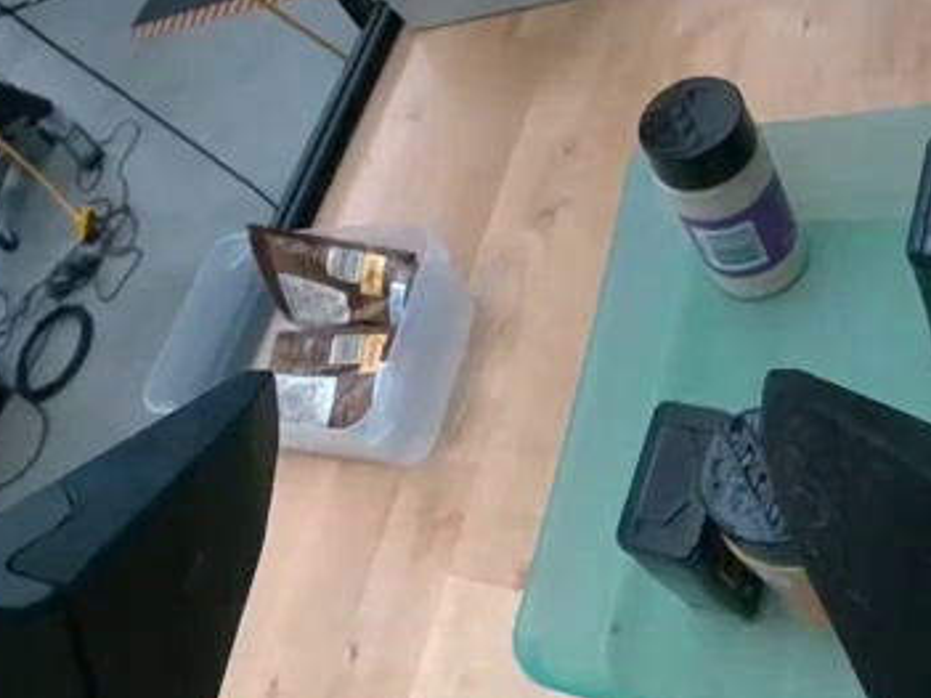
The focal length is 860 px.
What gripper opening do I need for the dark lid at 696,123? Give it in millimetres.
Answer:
about 42 mm
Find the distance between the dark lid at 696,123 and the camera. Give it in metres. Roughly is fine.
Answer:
about 0.35 m
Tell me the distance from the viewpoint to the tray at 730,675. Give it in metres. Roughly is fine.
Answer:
about 0.34 m
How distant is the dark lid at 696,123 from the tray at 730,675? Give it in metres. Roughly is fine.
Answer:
about 0.22 m
